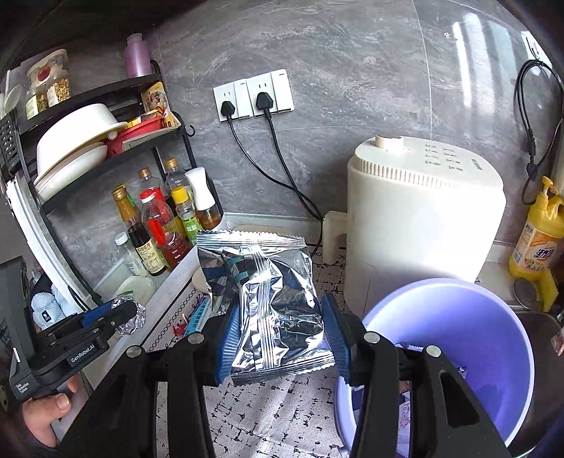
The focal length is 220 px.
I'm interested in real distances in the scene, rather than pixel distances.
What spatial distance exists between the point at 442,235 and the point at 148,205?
1.725 feet

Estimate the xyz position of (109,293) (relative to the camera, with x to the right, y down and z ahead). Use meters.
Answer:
(-0.477, 0.144, 0.446)

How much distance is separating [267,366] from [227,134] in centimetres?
47.9

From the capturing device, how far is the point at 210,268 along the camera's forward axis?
128mm

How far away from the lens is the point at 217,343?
75 millimetres

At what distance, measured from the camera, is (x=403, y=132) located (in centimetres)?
30.8

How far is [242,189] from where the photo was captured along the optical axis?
0.533 m

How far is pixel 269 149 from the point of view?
43.6cm

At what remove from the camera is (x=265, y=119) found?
395mm

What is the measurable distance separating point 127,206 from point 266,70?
426 mm

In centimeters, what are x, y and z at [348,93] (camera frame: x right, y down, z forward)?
(11.8, -26.3, 30.5)

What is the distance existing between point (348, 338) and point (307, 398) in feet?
0.798

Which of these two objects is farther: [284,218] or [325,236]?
[284,218]

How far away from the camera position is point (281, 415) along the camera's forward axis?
0.226m

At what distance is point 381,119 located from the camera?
312mm

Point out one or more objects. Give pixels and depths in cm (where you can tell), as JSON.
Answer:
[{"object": "yellow detergent bottle", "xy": [539, 236]}, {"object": "black shelf rack", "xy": [130, 155], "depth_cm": 33.4}, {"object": "silver snack wrapper", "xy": [268, 299], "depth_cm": 12.0}, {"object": "purple bucket", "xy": [458, 352]}]

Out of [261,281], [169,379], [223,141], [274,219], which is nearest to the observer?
[169,379]

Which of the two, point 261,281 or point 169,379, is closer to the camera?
point 169,379
